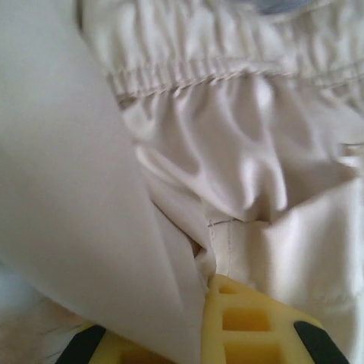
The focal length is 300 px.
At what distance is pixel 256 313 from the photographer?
0.070 metres

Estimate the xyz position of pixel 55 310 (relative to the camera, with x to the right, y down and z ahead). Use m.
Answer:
(-0.055, 0.056, 0.130)

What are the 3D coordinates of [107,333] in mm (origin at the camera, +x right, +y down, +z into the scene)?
(-16, 32, 62)

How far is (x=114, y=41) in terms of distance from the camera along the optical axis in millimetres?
147

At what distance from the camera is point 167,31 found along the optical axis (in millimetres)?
160

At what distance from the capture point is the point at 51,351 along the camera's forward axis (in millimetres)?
128

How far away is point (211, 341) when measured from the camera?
57 millimetres

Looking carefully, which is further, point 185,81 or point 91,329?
point 185,81

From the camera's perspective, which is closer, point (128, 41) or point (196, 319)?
point (196, 319)

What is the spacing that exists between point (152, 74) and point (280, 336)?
0.134 meters

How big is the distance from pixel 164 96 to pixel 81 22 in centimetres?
5.2

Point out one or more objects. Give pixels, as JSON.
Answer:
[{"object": "cream cloth", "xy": [251, 173]}]

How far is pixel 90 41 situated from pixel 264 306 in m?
0.136

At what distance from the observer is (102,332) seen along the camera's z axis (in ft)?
0.206

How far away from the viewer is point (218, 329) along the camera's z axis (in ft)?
0.202

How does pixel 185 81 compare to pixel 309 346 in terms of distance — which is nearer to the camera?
pixel 309 346

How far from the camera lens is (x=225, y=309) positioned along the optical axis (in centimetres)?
7.1
